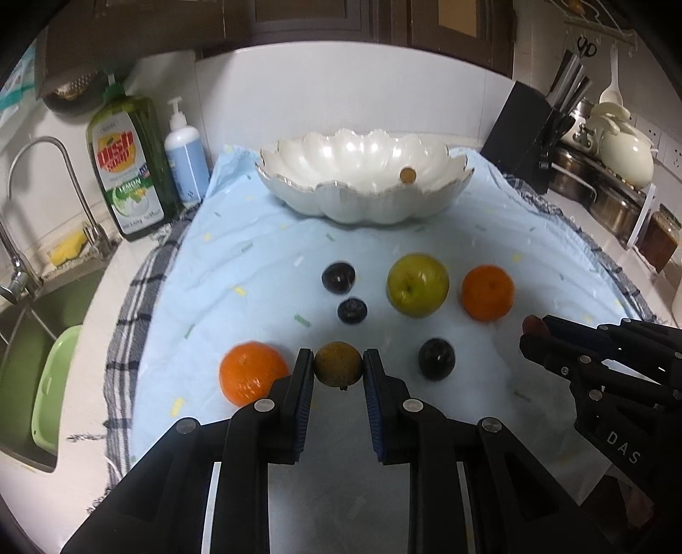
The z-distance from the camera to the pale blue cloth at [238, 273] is nine inches.
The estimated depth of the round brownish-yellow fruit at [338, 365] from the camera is four inches.
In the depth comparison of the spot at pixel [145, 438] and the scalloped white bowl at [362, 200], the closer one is the spot at pixel [145, 438].
